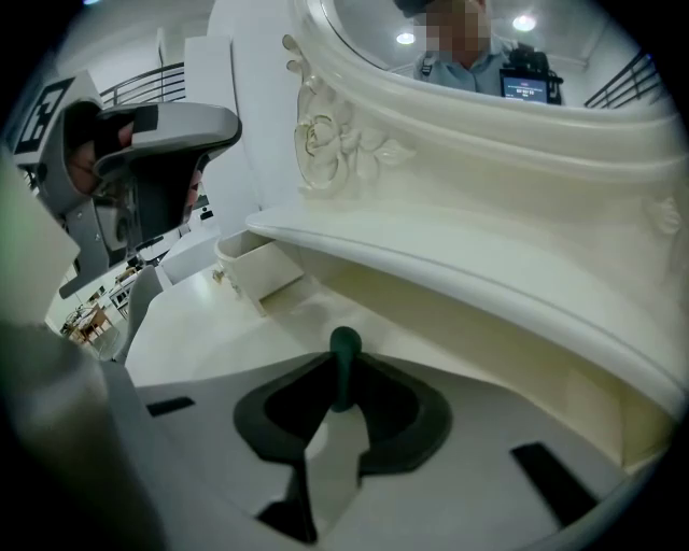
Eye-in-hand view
### How far from the small boxy drawer located at (266, 279) is the spot at pixel (351, 314)?
A. 2.3 cm
B. 4.9 cm
C. 10.3 cm
C. 10.3 cm

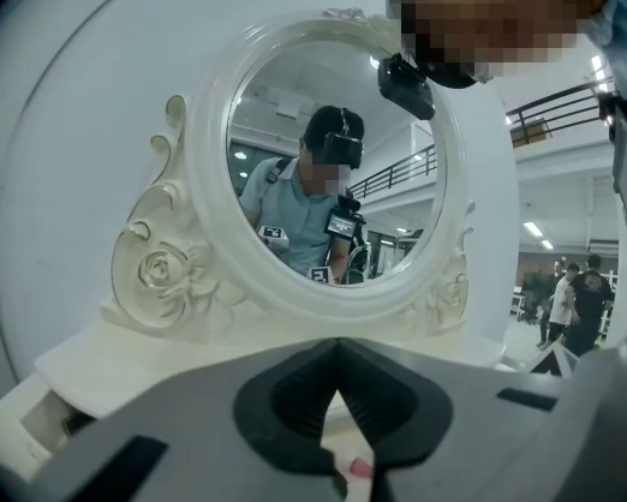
### How far from the spot at pixel (169, 193) is the spot at pixel (294, 288)?
A. 19.3 cm
B. 10.9 cm
C. 3.5 cm
D. 6.2 cm
A. 19.3 cm

